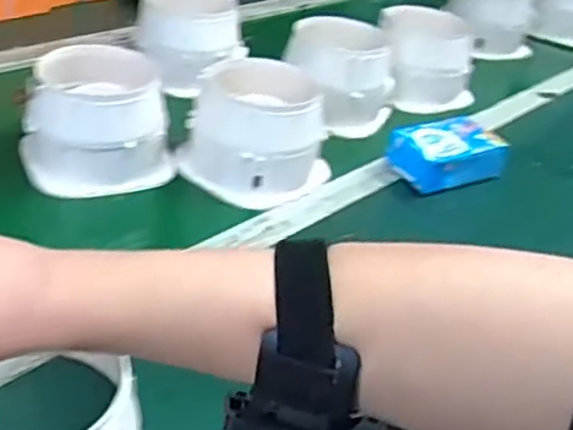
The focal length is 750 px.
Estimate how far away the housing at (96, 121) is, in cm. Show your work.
Edges: (21, 120), (168, 120)
Physical span ≈ 14.2 cm
Apparent span = 168 − 21 = 147 px
Depth = focal length × physical span ÷ apparent span = 750 × 14.2 ÷ 147 = 72.4 cm
